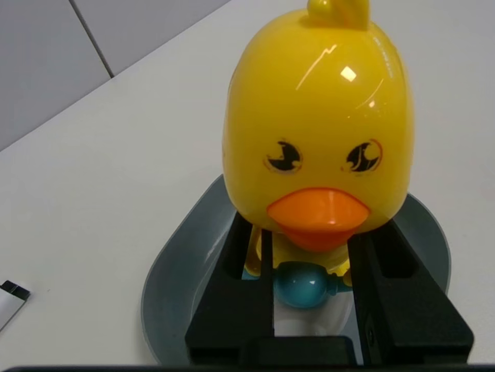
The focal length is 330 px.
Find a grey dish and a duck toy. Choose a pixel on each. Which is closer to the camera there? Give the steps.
Grey dish: pixel (175, 289), depth ≈ 17.5 cm
Duck toy: pixel (316, 140), depth ≈ 7.6 cm
Depths: 7.6 < 17.5
Closer: duck toy
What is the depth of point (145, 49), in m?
0.346
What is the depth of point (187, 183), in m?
0.236
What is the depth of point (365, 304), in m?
0.090
